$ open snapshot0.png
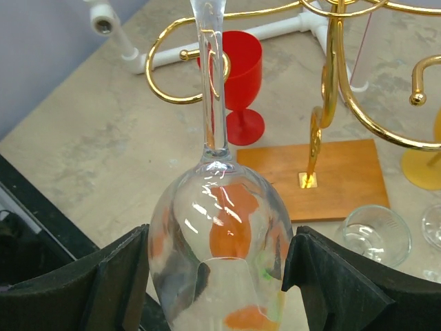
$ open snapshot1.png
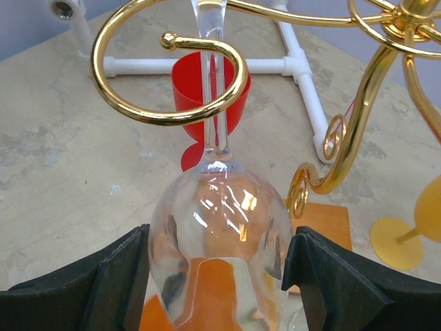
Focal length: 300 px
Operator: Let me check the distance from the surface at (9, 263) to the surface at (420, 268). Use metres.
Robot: 0.525
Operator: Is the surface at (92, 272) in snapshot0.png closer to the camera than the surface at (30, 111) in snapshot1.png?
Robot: Yes
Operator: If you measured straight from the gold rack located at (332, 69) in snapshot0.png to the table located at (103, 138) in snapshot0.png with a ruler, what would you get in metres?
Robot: 0.458
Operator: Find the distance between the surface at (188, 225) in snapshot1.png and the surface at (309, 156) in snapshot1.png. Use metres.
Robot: 0.394
